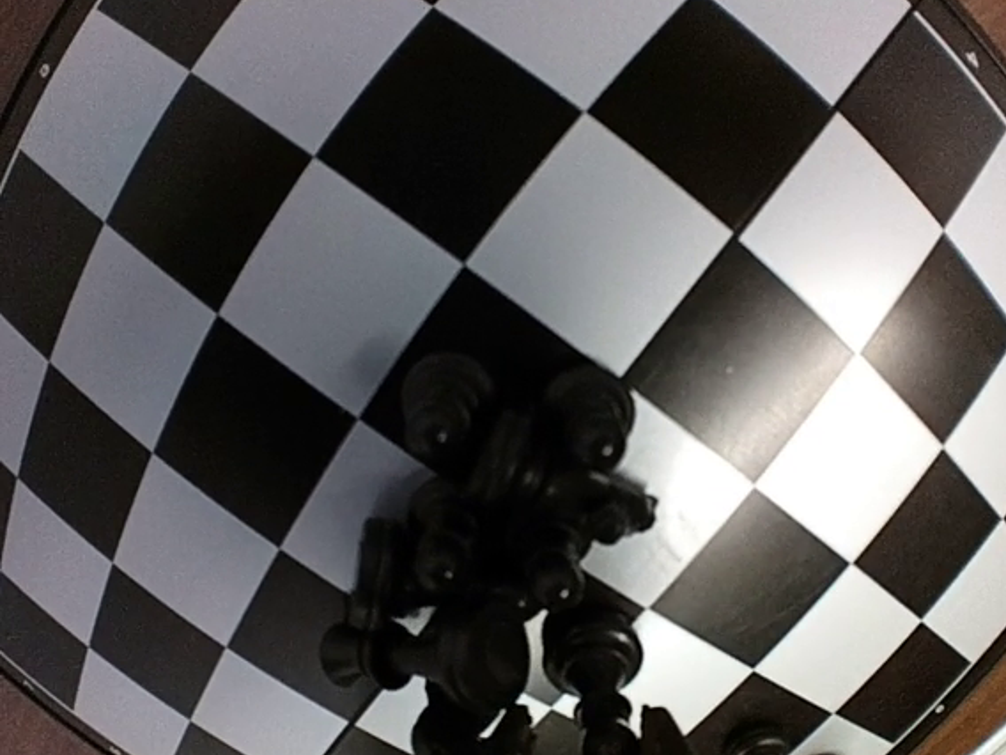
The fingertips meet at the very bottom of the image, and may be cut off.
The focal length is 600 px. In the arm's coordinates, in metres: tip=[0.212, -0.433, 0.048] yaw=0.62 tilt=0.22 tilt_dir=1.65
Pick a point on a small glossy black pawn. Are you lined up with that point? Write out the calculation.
Small glossy black pawn: at (592, 649)
Spot straight below the gripper: (589, 733)
Offset right in the image ~ 0.002 m
Offset up in the image ~ 0.010 m
Image right, in the arm's axes = (cos(yaw), sin(yaw)) = (cos(0.62), sin(0.62)) = (0.814, 0.581)
Image up, in the arm's axes = (-sin(yaw), cos(yaw)) = (-0.581, 0.814)
Move = offset right * image right + offset up * image up = 0.002 * (0.814, 0.581) + 0.010 * (-0.581, 0.814) = (-0.004, 0.009) m
Target = tip + move = (0.212, -0.433) + (-0.004, 0.009) = (0.208, -0.424) m
Distance to move = sqrt((-0.004)**2 + 0.009**2) = 0.010 m
Lined up (within 0.02 m)? 0.010 < 0.02, so yes
